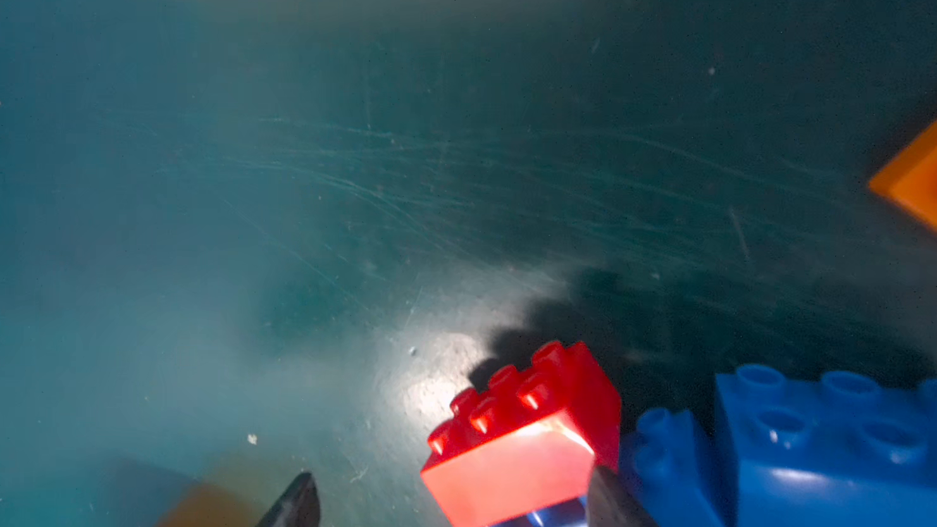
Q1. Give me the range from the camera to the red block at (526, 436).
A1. 10 cm.

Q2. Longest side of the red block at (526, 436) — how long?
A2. Somewhere around 6 cm.

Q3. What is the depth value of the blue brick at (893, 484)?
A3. Looks like 7 cm.

